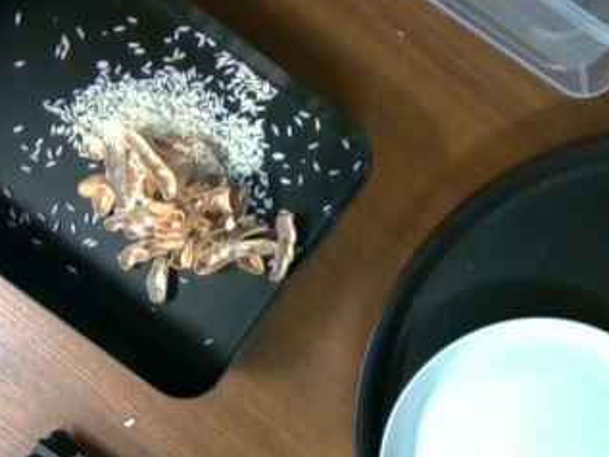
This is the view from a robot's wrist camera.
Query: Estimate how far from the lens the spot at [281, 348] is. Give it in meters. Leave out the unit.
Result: 0.396
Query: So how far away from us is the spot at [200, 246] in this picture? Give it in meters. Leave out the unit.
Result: 0.393
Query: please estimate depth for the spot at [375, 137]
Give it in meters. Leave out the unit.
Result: 0.384
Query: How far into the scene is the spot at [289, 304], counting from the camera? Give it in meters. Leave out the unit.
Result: 0.395
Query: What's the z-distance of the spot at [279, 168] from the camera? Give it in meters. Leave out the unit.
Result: 0.392
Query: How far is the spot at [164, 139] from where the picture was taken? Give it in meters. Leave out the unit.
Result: 0.401
